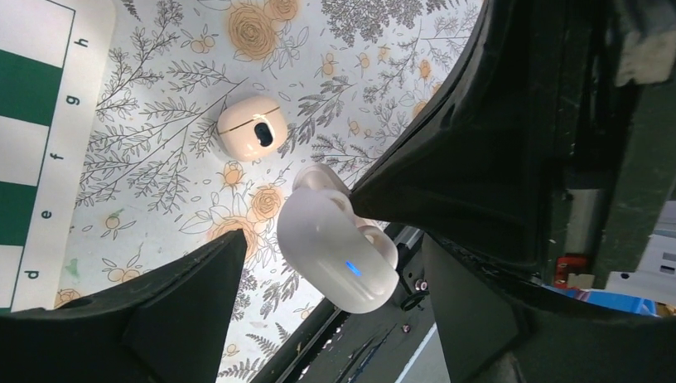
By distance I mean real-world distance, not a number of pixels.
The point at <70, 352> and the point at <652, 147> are 109mm apart.
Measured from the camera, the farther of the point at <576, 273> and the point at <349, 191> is the point at <349, 191>.
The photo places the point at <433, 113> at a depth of 124mm.
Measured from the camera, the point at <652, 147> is 70mm away.
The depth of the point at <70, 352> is 52mm.
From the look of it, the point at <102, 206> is 236mm from the camera.
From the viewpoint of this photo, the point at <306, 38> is 321mm away.
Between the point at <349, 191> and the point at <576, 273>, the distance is 93mm.
